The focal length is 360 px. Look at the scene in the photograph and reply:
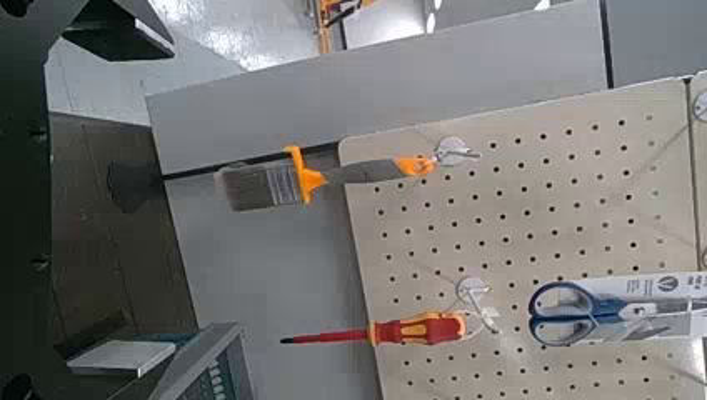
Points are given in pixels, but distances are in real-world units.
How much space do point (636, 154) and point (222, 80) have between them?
1.693ft

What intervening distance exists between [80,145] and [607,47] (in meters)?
0.63

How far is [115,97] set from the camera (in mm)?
1146

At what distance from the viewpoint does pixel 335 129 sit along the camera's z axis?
0.47 m

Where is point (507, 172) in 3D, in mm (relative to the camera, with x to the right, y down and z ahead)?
(181, -38, 430)

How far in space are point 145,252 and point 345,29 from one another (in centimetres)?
214.8

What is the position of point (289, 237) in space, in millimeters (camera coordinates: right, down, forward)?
(-92, 46, 499)

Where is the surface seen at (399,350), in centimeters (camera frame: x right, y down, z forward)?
(5.7, 19.3, 47.4)

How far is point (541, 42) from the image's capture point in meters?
0.43

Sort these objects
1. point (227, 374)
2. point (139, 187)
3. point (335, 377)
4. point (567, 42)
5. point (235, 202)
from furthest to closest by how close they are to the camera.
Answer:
point (335, 377) > point (139, 187) > point (567, 42) > point (235, 202) > point (227, 374)

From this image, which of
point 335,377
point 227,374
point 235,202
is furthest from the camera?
point 335,377

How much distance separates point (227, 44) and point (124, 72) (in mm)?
643

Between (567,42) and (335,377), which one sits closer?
(567,42)

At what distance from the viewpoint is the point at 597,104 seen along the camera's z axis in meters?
0.41

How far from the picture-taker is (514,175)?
0.43m

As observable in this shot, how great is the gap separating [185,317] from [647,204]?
614 mm

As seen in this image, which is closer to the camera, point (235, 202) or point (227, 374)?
point (227, 374)

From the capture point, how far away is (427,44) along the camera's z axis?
17.59 inches

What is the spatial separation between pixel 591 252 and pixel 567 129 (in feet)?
0.50

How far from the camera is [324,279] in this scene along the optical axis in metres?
0.50

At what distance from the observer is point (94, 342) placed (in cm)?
37.0

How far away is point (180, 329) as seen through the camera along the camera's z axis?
19.64 inches

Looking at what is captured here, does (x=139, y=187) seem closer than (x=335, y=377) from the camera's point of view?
Yes
